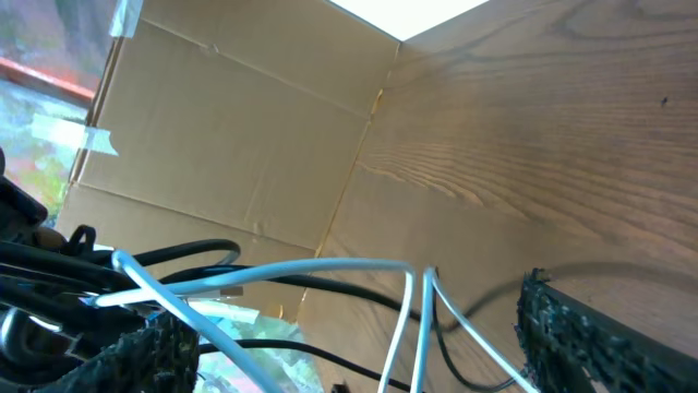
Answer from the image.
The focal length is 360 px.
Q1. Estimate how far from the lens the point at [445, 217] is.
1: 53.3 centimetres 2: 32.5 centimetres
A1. 1

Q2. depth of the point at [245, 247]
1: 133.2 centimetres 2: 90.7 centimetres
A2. 2

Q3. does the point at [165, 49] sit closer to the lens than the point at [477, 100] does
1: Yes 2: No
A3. 2

